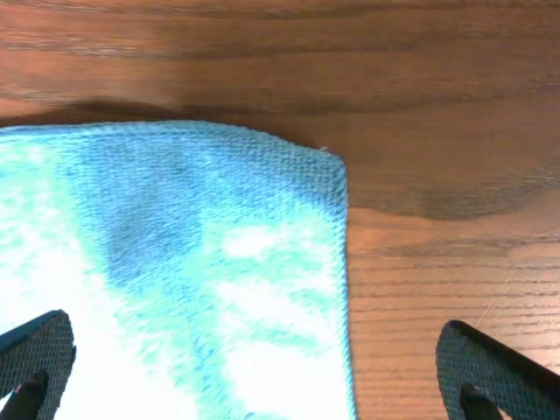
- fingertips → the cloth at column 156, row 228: 4.9 cm
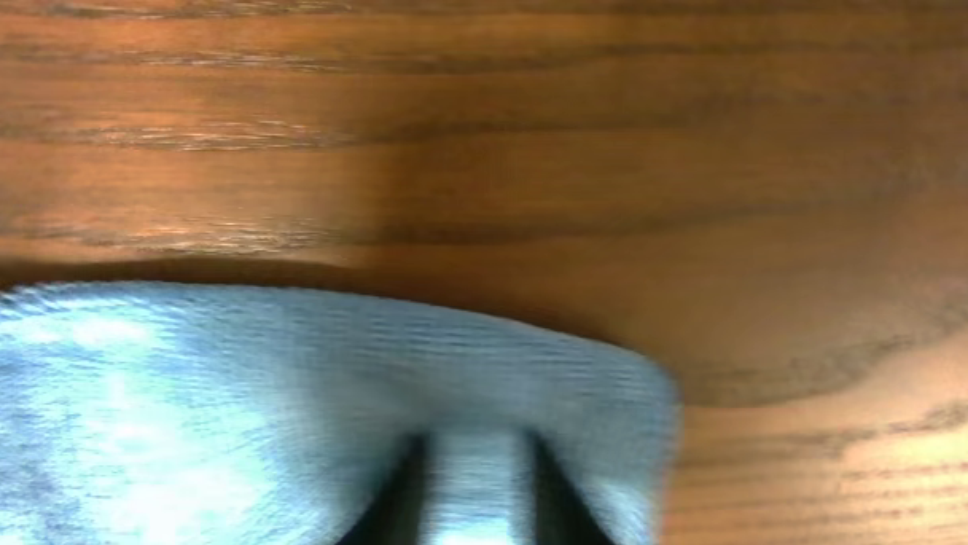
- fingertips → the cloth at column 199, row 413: 4.9 cm
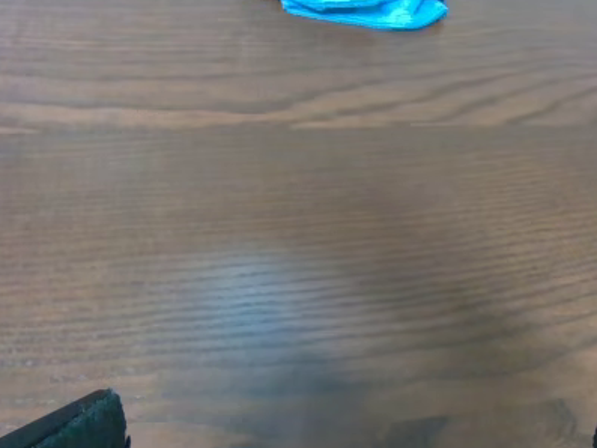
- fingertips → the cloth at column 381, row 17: 34.4 cm
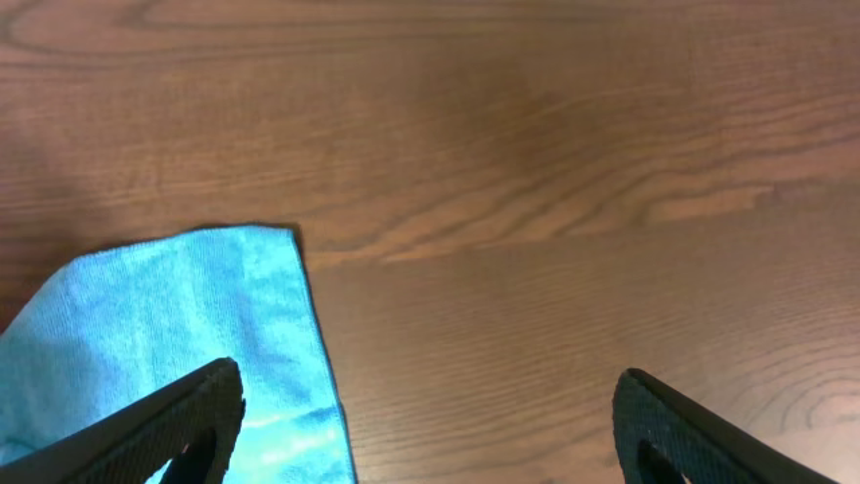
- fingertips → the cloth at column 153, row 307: 31.5 cm
